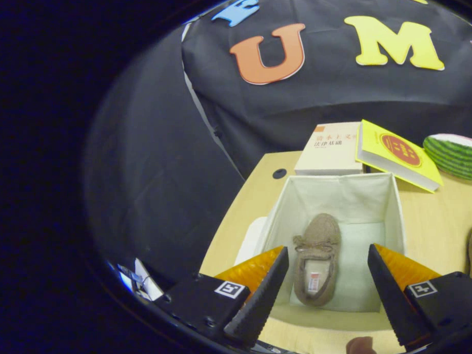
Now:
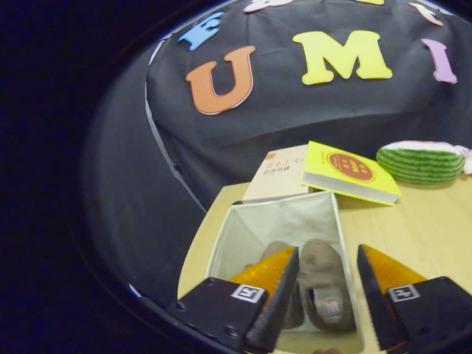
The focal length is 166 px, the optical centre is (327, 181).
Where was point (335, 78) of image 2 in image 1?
[389, 63]
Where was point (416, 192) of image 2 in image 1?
[454, 184]
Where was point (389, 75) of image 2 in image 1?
[442, 67]
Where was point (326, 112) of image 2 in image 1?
[379, 93]
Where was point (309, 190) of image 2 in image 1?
[363, 167]
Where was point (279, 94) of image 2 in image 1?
[333, 70]
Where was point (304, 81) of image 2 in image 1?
[358, 61]
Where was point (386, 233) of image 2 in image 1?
[423, 218]
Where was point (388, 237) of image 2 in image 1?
[424, 222]
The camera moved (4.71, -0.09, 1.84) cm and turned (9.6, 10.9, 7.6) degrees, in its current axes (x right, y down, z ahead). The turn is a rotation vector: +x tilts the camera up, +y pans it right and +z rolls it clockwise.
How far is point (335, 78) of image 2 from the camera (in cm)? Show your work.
Same point in image 1: (389, 63)
Lens distortion: too large to triangulate
Estimated depth ≈ 49.5 cm
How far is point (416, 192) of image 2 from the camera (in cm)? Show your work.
Same point in image 1: (454, 184)
Lens distortion: too large to triangulate
Estimated depth ≈ 45.2 cm
